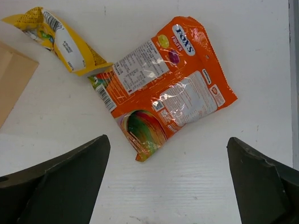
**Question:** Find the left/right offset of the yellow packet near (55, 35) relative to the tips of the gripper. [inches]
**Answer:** left: 5.5in

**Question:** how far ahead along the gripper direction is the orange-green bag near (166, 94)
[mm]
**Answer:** 114mm

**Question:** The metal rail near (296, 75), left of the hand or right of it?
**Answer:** right

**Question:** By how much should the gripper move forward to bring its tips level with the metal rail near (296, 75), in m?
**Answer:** 0.180m

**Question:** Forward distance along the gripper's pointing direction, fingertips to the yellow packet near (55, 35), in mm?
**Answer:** 159mm

